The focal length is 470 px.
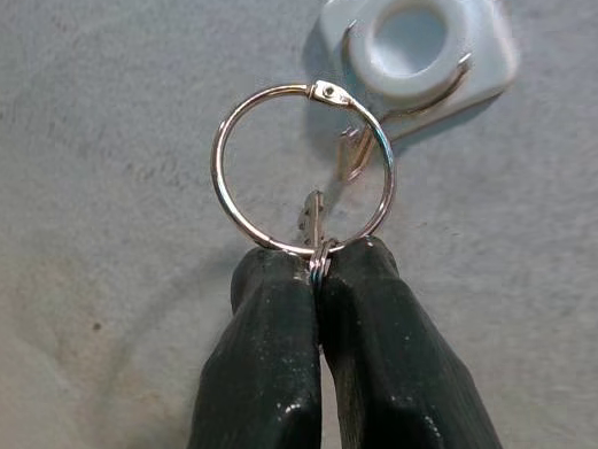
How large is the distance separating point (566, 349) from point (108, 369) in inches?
5.99

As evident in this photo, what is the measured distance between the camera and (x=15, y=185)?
0.579ft

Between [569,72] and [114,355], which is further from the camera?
[114,355]

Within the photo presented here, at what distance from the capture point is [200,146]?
14.3cm

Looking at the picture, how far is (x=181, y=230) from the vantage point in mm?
151

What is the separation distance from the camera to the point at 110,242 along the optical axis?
164mm

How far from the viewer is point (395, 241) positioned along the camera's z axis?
0.124 meters

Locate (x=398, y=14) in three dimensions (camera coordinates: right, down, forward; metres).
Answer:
(0.023, -0.049, 0.112)

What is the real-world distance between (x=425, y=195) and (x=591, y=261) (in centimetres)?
3.9

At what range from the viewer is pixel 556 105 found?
10.7 centimetres

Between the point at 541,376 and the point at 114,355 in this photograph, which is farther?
the point at 114,355

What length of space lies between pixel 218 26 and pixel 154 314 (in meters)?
0.097

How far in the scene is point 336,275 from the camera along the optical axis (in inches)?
3.63

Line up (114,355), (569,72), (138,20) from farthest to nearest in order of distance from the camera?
(114,355) > (138,20) > (569,72)

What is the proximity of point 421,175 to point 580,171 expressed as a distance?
1.33 inches

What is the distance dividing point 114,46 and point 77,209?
5.9cm

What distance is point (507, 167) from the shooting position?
0.368 feet

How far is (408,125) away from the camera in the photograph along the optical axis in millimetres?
117

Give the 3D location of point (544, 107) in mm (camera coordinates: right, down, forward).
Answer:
(55, -26, 108)

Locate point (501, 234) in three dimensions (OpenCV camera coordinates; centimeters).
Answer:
(4.8, 0.3, 11.5)

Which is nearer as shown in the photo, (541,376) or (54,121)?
(541,376)

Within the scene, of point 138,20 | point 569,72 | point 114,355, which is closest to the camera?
point 569,72

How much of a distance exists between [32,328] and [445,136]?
6.90 inches
